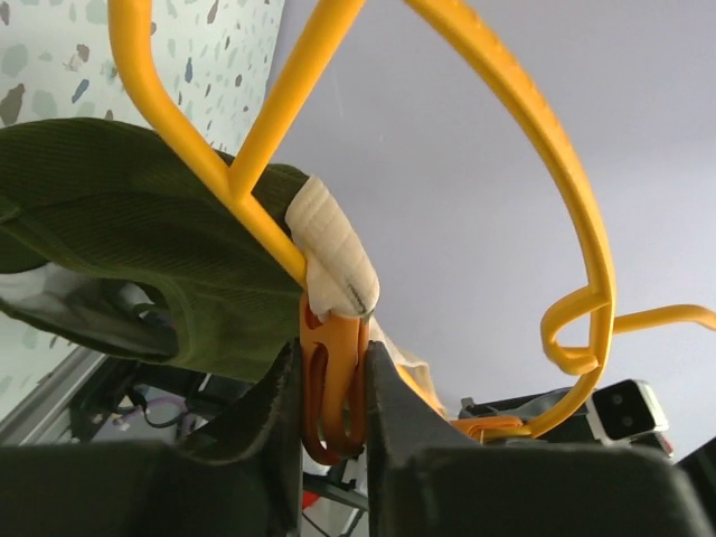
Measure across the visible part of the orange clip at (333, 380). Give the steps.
Real size ≈ 4.2 cm
Endpoints: (333, 316), (333, 463)
Apparent size = 463 − 316 = 147 px
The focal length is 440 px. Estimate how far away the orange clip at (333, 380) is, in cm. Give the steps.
Depth = focal length × real size ÷ apparent size = 440 × 4.2 ÷ 147 = 12.6 cm
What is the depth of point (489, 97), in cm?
55.6
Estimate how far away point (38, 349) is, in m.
0.291
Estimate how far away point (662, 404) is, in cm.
77.8
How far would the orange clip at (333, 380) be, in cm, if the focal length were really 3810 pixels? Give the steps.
Depth = focal length × real size ÷ apparent size = 3810 × 4.2 ÷ 147 = 108.9 cm
